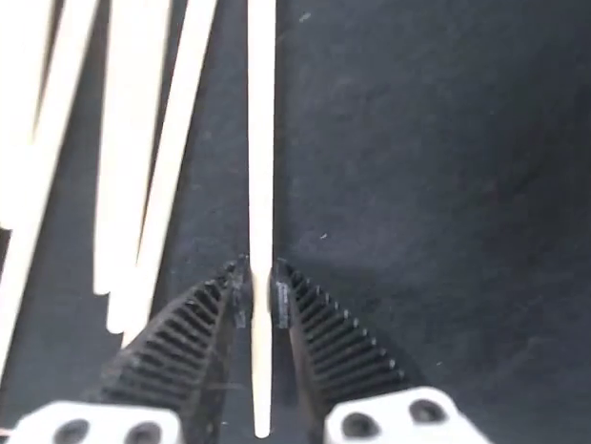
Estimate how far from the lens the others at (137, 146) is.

11.4 centimetres.

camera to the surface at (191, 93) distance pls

10.9 centimetres.

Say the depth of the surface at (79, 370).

14.4 centimetres.

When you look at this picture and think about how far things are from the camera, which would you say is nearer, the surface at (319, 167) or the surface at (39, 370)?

The surface at (319, 167).

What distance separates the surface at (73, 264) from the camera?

12.8 centimetres.

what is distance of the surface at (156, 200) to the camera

12.0 centimetres.

